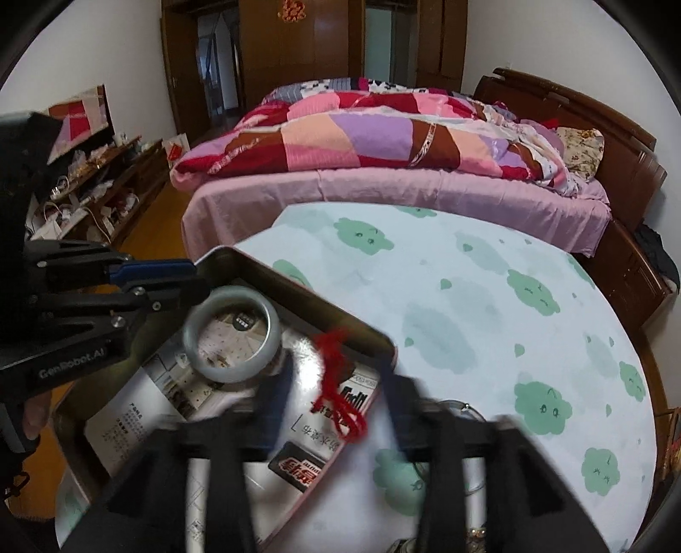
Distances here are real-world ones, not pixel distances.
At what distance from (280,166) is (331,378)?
669 millimetres

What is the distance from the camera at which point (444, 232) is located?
0.868 ft

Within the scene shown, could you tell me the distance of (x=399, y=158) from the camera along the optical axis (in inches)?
27.21

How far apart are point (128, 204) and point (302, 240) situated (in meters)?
1.816

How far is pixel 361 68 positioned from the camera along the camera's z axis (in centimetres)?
197.7

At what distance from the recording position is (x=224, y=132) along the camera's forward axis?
2811 mm

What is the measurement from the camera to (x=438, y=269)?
0.231 m

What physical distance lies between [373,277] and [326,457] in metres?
0.150

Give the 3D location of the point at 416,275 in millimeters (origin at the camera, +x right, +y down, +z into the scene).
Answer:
(75, -14, 227)

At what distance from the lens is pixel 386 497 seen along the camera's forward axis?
0.118 m

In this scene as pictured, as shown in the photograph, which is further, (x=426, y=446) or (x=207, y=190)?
(x=207, y=190)

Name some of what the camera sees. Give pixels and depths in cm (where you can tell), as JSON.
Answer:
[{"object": "red cord", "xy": [330, 377]}, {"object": "pale jade bangle", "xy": [233, 335]}, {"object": "tin", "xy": [298, 289], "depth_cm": 16.7}]

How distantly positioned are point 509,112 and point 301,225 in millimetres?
2056

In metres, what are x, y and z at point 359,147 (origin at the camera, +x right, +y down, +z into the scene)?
(0.079, -0.414, 0.671)

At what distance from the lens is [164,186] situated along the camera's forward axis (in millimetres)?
1719

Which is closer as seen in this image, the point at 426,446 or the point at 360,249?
the point at 426,446

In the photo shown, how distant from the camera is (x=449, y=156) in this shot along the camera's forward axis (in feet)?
2.291

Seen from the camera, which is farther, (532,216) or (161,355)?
(532,216)
